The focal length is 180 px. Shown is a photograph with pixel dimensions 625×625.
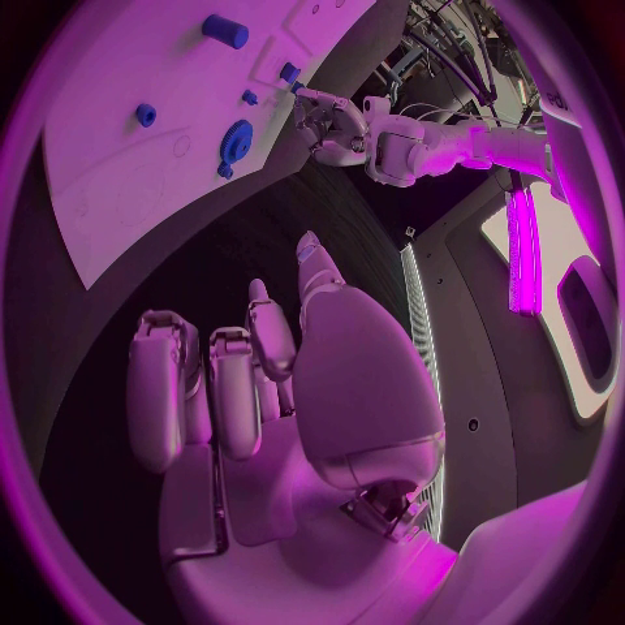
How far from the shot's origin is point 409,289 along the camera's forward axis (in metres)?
2.07

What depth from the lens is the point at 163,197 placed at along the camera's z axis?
0.15 metres

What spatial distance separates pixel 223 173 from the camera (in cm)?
22.5

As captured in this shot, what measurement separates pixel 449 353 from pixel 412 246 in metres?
1.77

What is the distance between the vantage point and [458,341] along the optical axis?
1.20 m

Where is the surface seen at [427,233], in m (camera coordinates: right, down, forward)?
(1.924, -1.009, 2.321)

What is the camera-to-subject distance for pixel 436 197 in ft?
6.79

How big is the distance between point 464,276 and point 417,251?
3.298 feet

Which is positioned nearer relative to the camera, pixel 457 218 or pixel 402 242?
pixel 457 218

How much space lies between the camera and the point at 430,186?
2033mm

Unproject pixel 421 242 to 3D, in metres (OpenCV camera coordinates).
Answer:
(1.788, -0.876, 2.345)

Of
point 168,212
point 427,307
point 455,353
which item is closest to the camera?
point 168,212

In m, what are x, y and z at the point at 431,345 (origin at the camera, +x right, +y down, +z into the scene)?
(1.182, 0.255, 1.418)

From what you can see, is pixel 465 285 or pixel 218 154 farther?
pixel 465 285

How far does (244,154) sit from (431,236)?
9.559 feet

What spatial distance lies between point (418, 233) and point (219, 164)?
122.19 inches

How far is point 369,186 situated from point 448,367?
88.90 inches

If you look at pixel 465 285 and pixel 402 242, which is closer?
pixel 465 285

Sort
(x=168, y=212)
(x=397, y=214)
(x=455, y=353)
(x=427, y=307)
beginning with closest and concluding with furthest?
(x=168, y=212) < (x=455, y=353) < (x=427, y=307) < (x=397, y=214)

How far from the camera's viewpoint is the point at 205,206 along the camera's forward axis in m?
0.27

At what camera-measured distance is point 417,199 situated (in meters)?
2.21

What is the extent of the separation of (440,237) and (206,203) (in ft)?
9.27

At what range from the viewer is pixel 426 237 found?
229.6 cm
